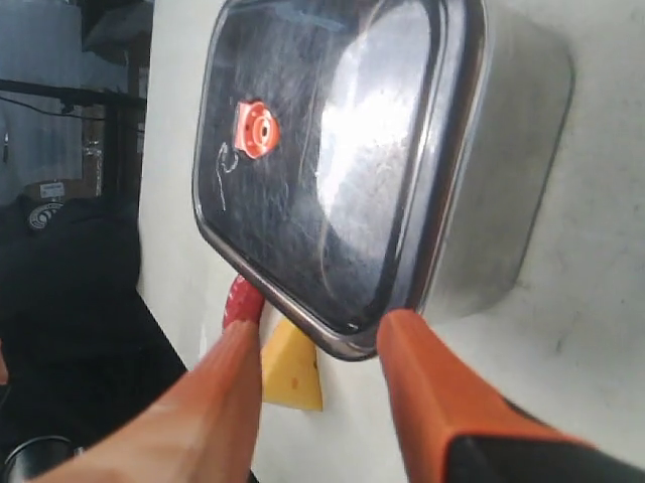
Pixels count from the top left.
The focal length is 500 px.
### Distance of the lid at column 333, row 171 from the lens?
approx. 0.195 m

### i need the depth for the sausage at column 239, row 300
approx. 0.411 m

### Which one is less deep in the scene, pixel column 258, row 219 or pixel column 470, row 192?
pixel column 470, row 192

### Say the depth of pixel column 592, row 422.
approx. 0.180 m

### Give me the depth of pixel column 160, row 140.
approx. 0.730 m

